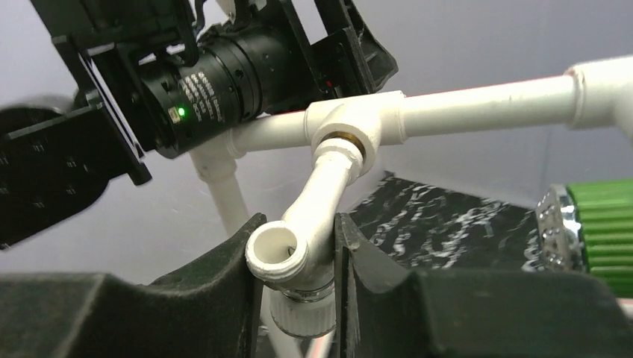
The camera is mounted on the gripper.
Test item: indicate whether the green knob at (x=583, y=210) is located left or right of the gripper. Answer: right
